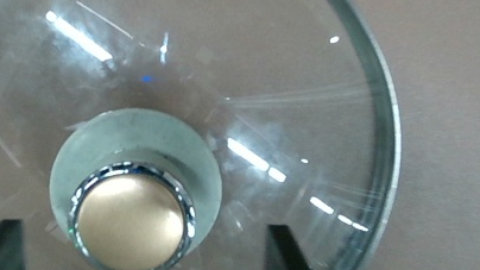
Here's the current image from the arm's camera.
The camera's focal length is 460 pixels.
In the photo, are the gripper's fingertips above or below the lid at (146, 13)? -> below
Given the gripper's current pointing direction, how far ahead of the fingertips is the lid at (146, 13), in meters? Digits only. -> 0.044
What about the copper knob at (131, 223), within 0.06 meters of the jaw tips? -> yes
